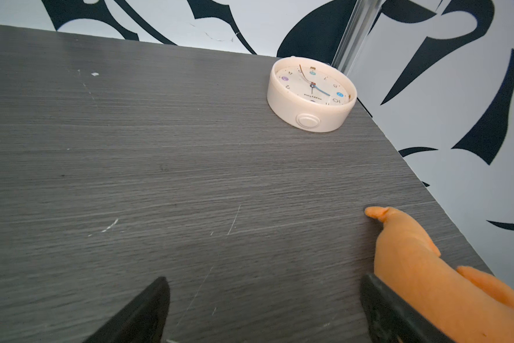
* **the clock in-plane TCP correction:** right 2 inches, up 2 inches
* **finger-to-orange plush toy gap:** 4 inches
